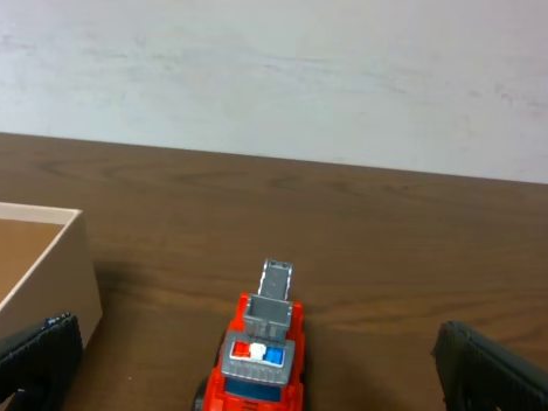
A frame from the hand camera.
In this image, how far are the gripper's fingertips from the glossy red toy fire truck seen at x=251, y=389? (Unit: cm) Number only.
13.3
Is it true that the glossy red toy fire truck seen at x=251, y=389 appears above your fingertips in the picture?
no
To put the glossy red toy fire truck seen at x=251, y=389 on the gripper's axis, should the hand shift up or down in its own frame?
down
